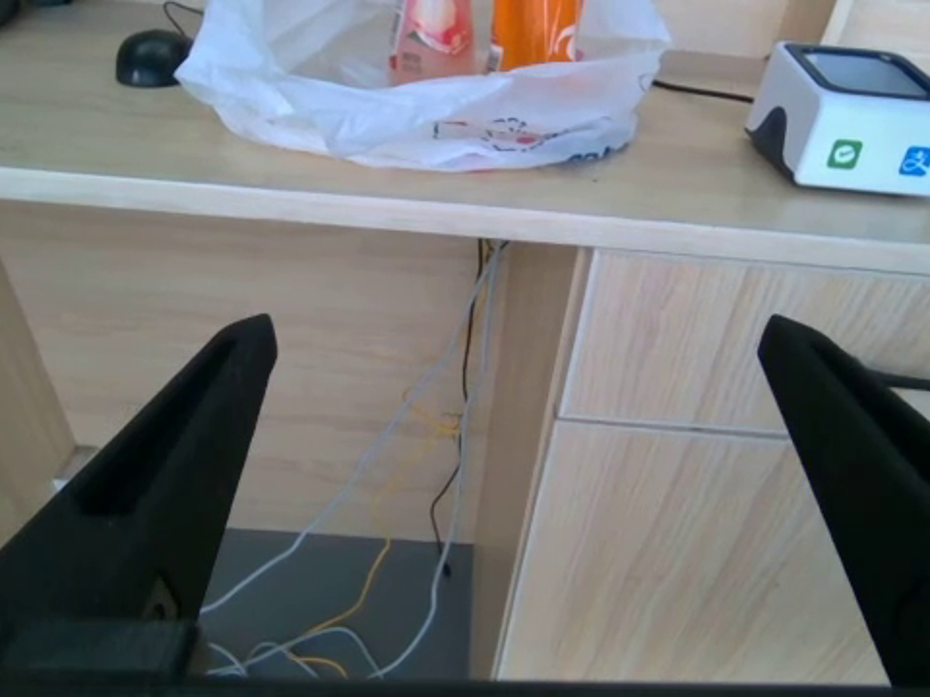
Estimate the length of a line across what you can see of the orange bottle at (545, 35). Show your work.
Physical span ≈ 5.4 cm
Edges: (495, 35), (576, 35)
Span in pixels = 576 − 495 = 81 px
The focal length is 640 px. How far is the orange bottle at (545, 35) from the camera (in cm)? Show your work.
Distance from the camera = focal length × physical span ÷ span in pixels = 640 × 5.4 ÷ 81 = 42.7 cm
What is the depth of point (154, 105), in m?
0.457
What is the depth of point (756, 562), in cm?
55.8
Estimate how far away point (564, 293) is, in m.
0.419
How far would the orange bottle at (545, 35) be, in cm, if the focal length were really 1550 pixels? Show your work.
Distance from the camera = focal length × physical span ÷ span in pixels = 1550 × 5.4 ÷ 81 = 103.3 cm
